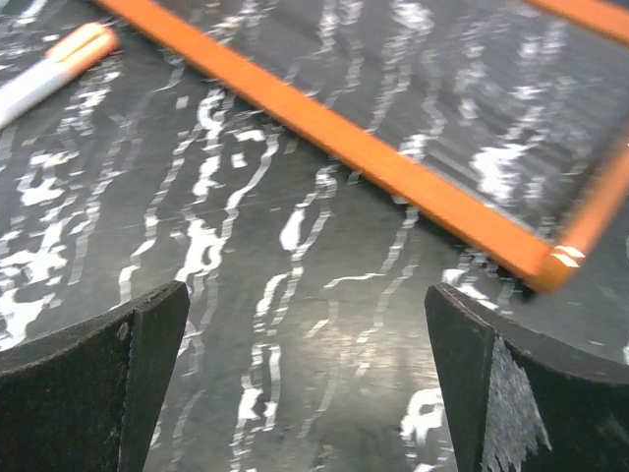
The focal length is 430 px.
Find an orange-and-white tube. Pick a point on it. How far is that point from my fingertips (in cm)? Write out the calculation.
Where the fingertips would meet: at (304, 291), depth ≈ 14.9 cm
Orange-and-white tube: at (90, 43), depth ≈ 31.8 cm
Forward = object depth − fingertip depth = 31.8 − 14.9 = 16.9 cm
Right of the fingertips ≈ -17.0 cm
Down from the fingertips ≈ -16.6 cm
Straight-line distance = √(forward² + right² + down²) = √(16.9² + (-17.0)² + (-16.6)²) = 29.2 cm
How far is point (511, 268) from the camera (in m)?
0.222
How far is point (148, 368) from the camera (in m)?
0.114
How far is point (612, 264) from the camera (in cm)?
23.6
